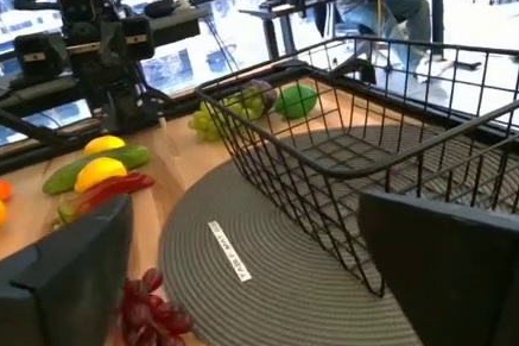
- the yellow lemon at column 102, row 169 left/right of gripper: left
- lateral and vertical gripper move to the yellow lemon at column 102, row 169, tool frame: 16.0 cm left, then 16.2 cm down
